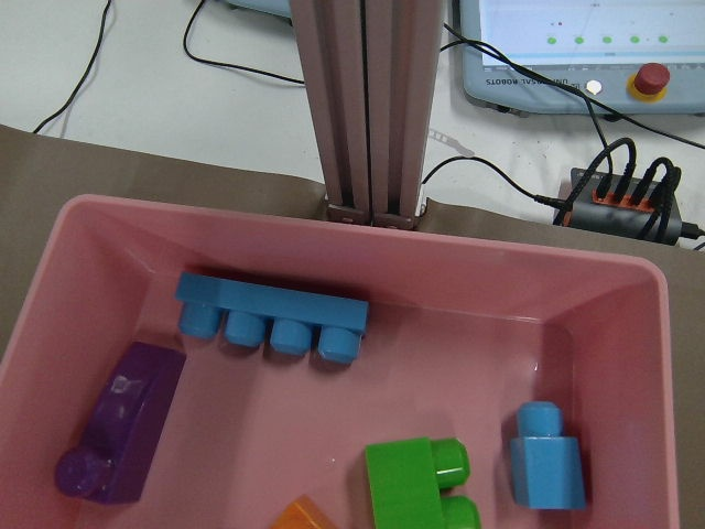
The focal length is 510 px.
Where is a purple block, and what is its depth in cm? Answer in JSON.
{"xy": [104, 471], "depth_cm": 28.3}
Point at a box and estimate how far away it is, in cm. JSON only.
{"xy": [483, 327], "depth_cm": 34.9}
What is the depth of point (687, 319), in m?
0.344
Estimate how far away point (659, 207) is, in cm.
40.1
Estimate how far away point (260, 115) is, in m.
0.559
